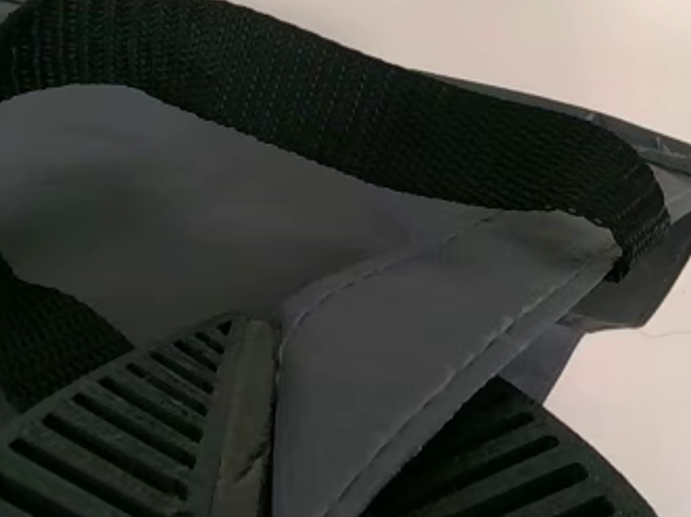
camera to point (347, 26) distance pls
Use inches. The camera is 15.5 inches from point (347, 26).
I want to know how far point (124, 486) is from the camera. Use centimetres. About 8.7 centimetres from the camera.
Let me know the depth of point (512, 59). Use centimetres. It's roughly 41.3 centimetres from the lens.
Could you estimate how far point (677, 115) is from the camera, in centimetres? About 42.9 centimetres.
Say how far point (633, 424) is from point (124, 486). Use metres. About 0.342 metres, straight-line.
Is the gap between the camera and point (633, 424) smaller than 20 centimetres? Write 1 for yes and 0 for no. 0
